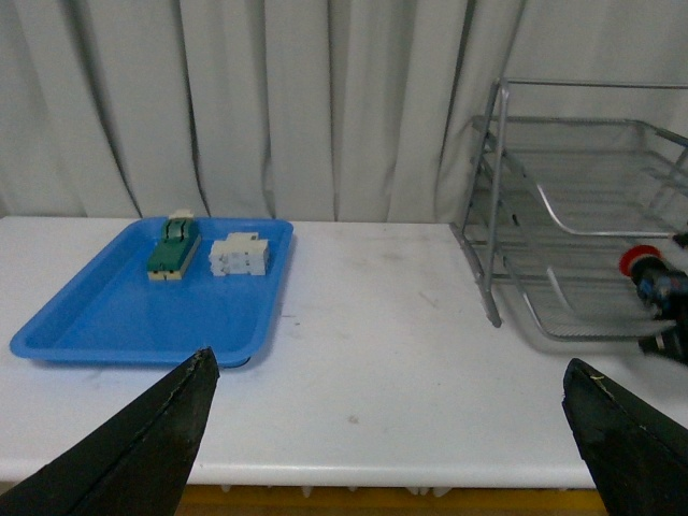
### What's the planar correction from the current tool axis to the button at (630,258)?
0.291 m right, then 0.147 m down

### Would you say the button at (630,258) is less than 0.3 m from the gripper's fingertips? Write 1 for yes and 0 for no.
0

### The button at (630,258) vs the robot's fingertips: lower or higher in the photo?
higher

